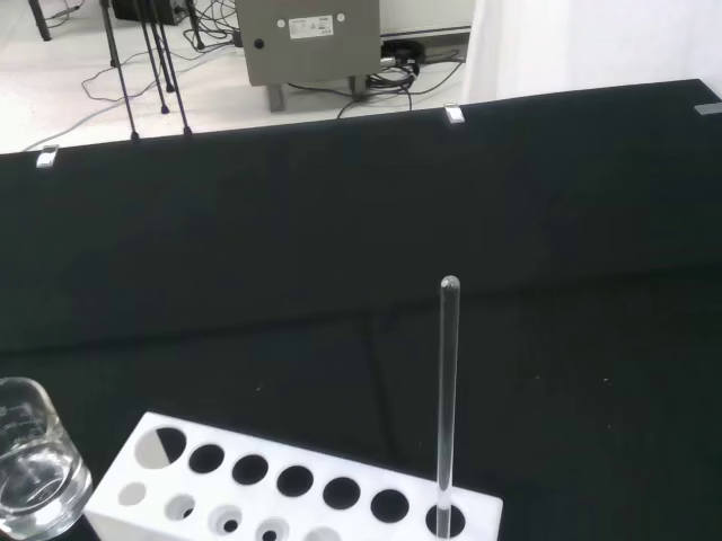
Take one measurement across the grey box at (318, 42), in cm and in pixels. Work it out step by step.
Physical span ≈ 43.4 cm
Edge pixels: (244, 42), (379, 42)
Span in the image = 379 - 244 = 135 px
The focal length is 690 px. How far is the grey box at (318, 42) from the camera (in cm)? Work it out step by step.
Depth = focal length · physical span / span in the image = 690 · 43.4 / 135 = 221.8 cm
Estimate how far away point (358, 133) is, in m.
0.846
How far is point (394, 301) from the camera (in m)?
0.628
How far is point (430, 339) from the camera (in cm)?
59.2
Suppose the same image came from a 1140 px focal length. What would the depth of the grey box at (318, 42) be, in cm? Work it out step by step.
Depth = focal length · physical span / span in the image = 1140 · 43.4 / 135 = 366.5 cm
